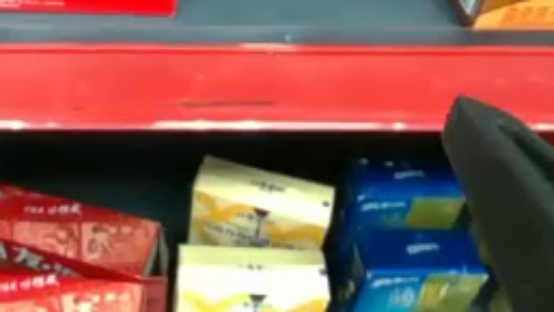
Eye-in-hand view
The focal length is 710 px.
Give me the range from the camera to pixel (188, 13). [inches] 14.1 inches
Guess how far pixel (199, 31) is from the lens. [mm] 352 millimeters
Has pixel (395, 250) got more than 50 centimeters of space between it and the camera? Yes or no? Yes
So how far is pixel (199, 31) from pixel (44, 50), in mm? 78 millimeters
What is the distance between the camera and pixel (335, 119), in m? 0.382 meters
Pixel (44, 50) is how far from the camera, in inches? 13.2 inches
